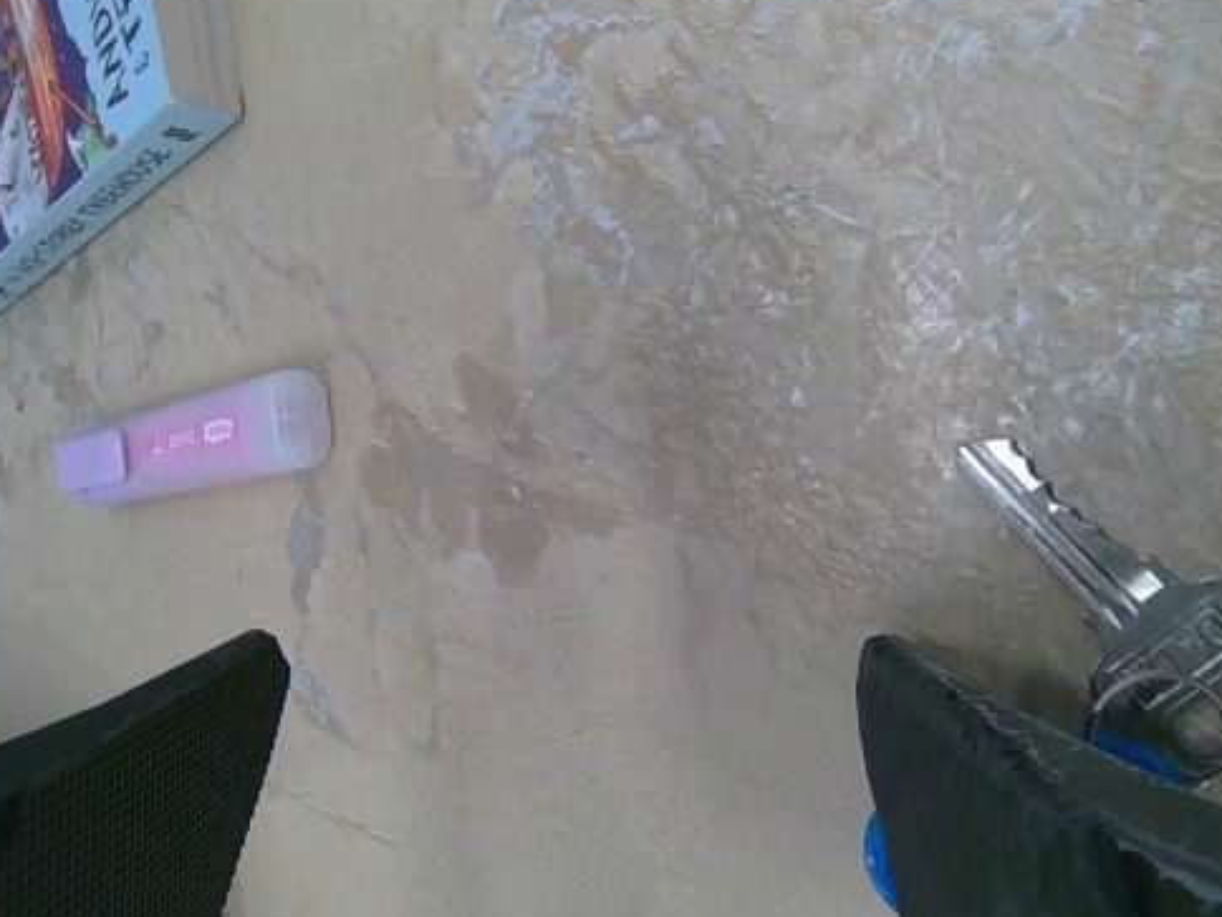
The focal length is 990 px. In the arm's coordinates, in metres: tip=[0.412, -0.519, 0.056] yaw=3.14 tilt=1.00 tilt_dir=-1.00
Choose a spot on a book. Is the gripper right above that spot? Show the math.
Book: at (39, 26)
Where the gripper would land: (698, 631)
Gap right in the image ≈ -0.205 m
Gap up in the image ≈ 0.152 m
Image right, in the arm's axes = (cos(yaw), sin(yaw)) = (cos(3.14), sin(3.14)) = (-1.000, 0.002)
Image up, in the arm's axes = (-sin(yaw), cos(yaw)) = (-0.002, -1.000)
Move = gap right × image right + gap up × image up = -0.205 × (-1.000, 0.002) + 0.152 × (-0.002, -1.000) = (0.205, -0.152) m
New position = tip + move = (0.412, -0.519) + (0.205, -0.152) = (0.617, -0.671) m
Length of the move = √(0.205² + (-0.152)²) = 0.255 m
Lined up (within 0.02 m)? 0.255 ≥ 0.02, so no
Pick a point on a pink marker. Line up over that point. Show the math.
Pink marker: at (263, 425)
Where the gripper would land: (698, 631)
Gap right in the image ≈ -0.110 m
Gap up in the image ≈ 0.038 m
Image right, in the arm's axes = (cos(yaw), sin(yaw)) = (cos(3.14), sin(3.14)) = (-1.000, 0.002)
Image up, in the arm's axes = (-sin(yaw), cos(yaw)) = (-0.002, -1.000)
Move = gap right × image right + gap up × image up = -0.110 × (-1.000, 0.002) + 0.038 × (-0.002, -1.000) = (0.110, -0.038) m
New position = tip + move = (0.412, -0.519) + (0.110, -0.038) = (0.522, -0.557) m
Length of the move = √(0.110² + (-0.038)²) = 0.116 m
Already lined up (within 0.02 m)? 0.116 ≥ 0.02, so no
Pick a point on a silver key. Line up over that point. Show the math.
Silver key: at (1177, 640)
Where the gripper would land: (698, 631)
Gap right in the image ≈ 0.075 m
Gap up in the image ≈ 0.007 m
Image right, in the arm's axes = (cos(yaw), sin(yaw)) = (cos(3.14), sin(3.14)) = (-1.000, 0.002)
Image up, in the arm's axes = (-sin(yaw), cos(yaw)) = (-0.002, -1.000)
Move = gap right × image right + gap up × image up = 0.075 × (-1.000, 0.002) + 0.007 × (-0.002, -1.000) = (-0.075, -0.007) m
New position = tip + move = (0.412, -0.519) + (-0.075, -0.007) = (0.337, -0.526) m
Length of the move = √((-0.075)² + (-0.007)²) = 0.075 m
Already lined up (within 0.02 m)? 0.075 ≥ 0.02, so no
